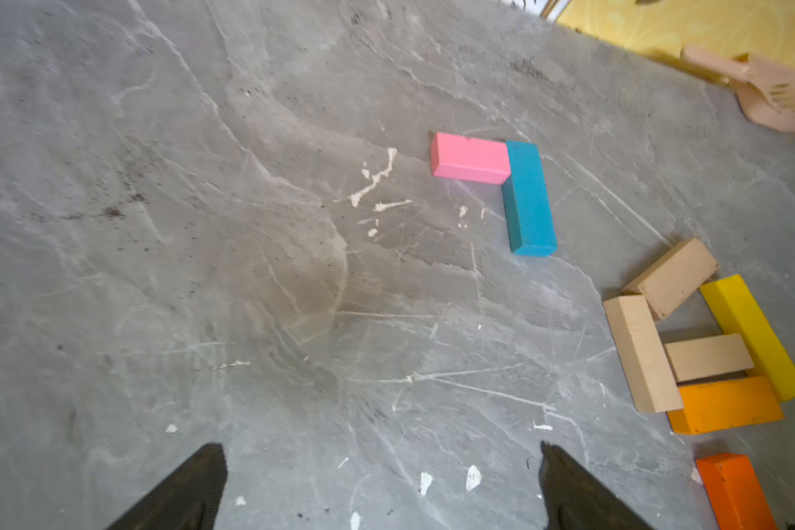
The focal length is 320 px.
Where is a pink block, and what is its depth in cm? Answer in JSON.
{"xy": [469, 158], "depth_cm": 24.8}
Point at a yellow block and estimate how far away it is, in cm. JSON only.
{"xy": [751, 336], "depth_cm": 25.0}
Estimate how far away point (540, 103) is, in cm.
30.8
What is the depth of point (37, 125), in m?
0.201
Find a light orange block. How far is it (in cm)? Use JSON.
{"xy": [725, 403], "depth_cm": 22.6}
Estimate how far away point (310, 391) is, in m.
0.186
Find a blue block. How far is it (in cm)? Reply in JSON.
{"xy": [529, 198], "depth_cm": 24.8}
